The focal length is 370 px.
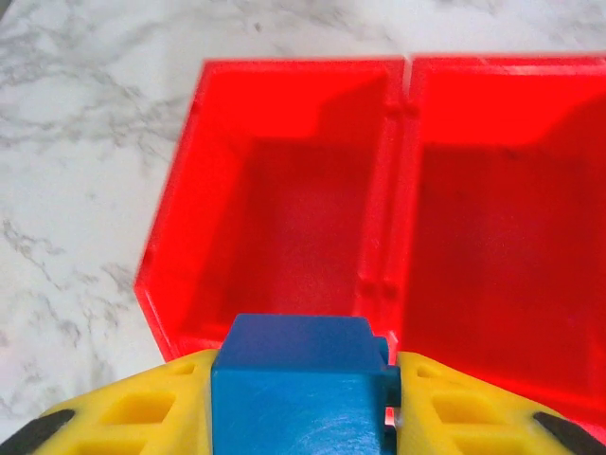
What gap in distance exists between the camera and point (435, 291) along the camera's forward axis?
0.225 meters

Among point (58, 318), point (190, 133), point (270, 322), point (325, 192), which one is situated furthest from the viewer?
point (58, 318)

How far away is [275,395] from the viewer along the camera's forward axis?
0.082 metres

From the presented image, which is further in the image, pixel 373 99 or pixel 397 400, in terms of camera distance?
pixel 373 99

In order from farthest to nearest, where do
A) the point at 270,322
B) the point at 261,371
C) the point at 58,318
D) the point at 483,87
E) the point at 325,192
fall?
the point at 58,318 > the point at 325,192 > the point at 483,87 > the point at 270,322 > the point at 261,371

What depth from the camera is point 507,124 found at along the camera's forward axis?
0.696ft

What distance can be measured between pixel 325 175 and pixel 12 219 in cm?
28.3

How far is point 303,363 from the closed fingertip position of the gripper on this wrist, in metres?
0.011

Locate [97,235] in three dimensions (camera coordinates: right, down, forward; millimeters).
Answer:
(-167, 4, 301)

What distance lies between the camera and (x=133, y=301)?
27.4cm

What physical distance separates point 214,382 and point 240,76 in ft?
0.606

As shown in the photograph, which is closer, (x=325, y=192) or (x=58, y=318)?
(x=325, y=192)

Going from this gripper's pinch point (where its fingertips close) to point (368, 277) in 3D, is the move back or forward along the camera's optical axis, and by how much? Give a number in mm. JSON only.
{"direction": "forward", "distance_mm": 67}

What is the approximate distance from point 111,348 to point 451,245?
24.5 cm

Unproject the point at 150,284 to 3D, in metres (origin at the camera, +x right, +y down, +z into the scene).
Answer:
(-0.077, 0.027, 0.188)

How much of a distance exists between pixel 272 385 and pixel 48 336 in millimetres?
278

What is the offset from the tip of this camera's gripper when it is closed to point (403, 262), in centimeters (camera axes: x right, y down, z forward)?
(4.2, -2.3, 6.6)

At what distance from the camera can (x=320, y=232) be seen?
0.832 ft

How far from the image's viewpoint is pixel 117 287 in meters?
0.281

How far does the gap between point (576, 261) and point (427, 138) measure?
11.0 centimetres

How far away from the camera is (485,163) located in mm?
242

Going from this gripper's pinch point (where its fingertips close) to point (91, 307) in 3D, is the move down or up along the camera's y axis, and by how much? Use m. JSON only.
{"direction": "down", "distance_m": 0.022}

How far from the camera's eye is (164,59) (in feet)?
1.136

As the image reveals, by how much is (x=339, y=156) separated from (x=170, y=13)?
0.805 ft

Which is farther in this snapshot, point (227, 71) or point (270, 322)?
point (227, 71)

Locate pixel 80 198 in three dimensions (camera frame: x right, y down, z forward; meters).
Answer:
(-0.190, -0.027, 0.317)

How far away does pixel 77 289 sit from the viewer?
0.289 meters
